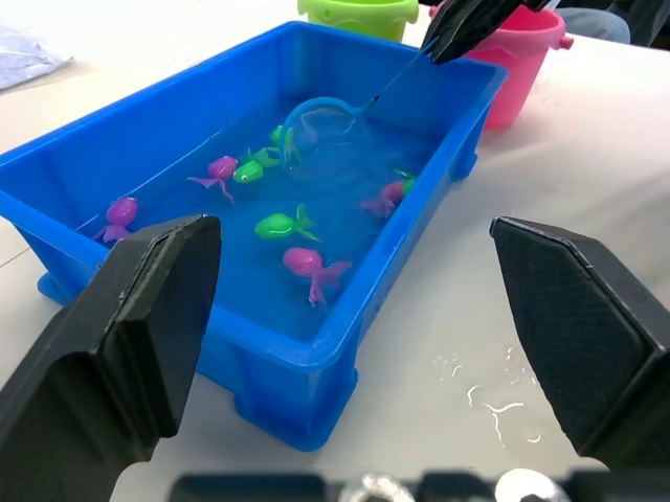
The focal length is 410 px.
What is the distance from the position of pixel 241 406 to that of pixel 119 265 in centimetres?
14.4

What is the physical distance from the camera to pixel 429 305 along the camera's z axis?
0.24 m

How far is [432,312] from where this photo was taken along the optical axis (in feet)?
0.79

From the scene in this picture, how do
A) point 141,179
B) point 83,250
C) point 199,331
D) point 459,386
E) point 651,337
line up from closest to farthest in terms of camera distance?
point 651,337
point 199,331
point 83,250
point 459,386
point 141,179

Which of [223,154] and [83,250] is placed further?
[223,154]

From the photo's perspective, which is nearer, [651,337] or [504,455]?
[651,337]

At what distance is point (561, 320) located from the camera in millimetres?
72

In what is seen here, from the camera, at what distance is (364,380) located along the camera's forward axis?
0.693ft

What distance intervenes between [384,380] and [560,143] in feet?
1.08

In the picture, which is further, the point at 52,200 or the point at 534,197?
the point at 534,197

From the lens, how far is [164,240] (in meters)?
0.07

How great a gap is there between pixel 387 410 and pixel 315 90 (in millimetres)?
304

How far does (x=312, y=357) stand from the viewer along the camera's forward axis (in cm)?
13.5

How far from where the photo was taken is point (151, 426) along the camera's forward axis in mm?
66

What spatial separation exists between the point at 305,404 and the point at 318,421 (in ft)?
0.09

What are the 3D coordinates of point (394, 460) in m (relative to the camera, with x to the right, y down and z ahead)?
(0.027, 0.094, 0.182)

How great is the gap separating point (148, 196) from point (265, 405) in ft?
0.56

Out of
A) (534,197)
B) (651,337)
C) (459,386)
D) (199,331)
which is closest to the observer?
(651,337)

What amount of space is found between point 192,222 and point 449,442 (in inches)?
6.48

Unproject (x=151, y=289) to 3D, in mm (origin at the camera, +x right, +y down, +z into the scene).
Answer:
(-27, 6, 62)

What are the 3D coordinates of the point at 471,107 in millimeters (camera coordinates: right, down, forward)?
(91, -94, 271)

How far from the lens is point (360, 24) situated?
40.7 cm

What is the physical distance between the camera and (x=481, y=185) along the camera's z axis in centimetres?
34.1
